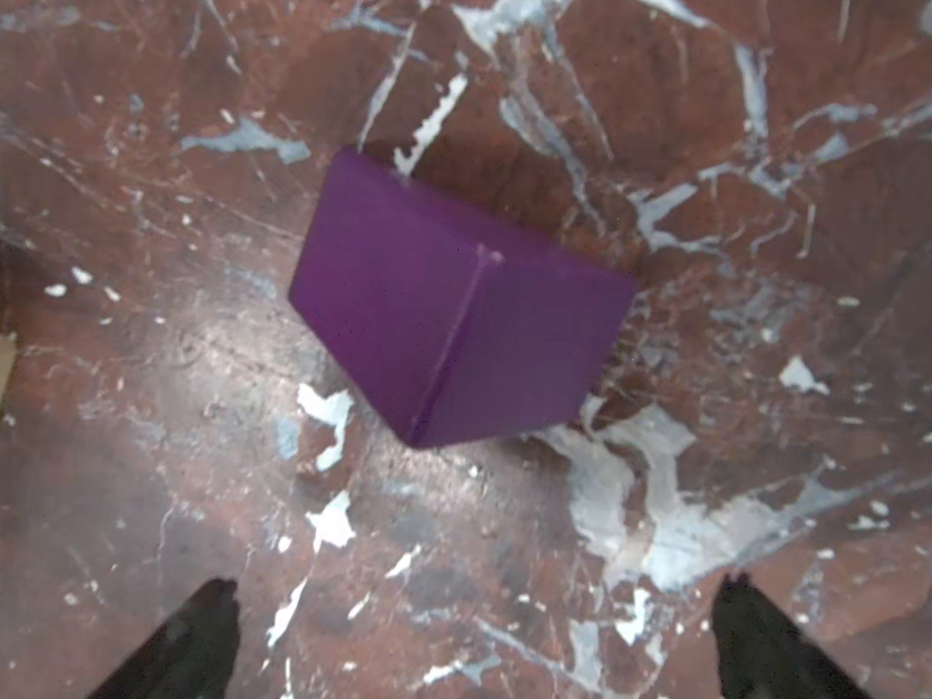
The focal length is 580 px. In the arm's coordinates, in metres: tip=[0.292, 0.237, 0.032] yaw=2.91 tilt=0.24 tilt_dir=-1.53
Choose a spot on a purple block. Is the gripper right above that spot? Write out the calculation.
Purple block: at (466, 321)
Where the gripper would land: (470, 514)
Gap right in the image ≈ 0.001 m
Gap up in the image ≈ 0.048 m
Image right, in the arm's axes = (cos(yaw), sin(yaw)) = (cos(2.91), sin(2.91)) = (-0.973, 0.230)
Image up, in the arm's axes = (-sin(yaw), cos(yaw)) = (-0.230, -0.973)
Move = gap right × image right + gap up × image up = 0.001 × (-0.973, 0.230) + 0.048 × (-0.230, -0.973) = (-0.012, -0.046) m
Target = tip + move = (0.292, 0.237) + (-0.012, -0.046) = (0.280, 0.191) m
Distance to move = √((-0.012)² + (-0.046)²) = 0.048 m
Lined up (within 0.02 m)? 0.048 ≥ 0.02, so no
